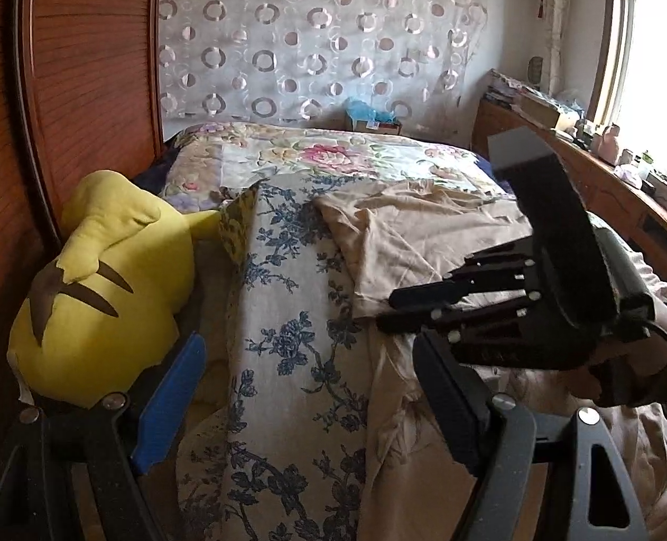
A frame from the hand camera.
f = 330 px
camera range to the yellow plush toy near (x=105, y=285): 32 cm
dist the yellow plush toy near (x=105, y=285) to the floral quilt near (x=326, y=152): 102 cm
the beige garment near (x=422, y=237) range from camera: 31 cm
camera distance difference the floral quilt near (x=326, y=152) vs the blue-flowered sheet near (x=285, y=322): 97 cm
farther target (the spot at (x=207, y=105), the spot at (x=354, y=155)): The spot at (x=207, y=105)
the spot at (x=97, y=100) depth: 55 cm
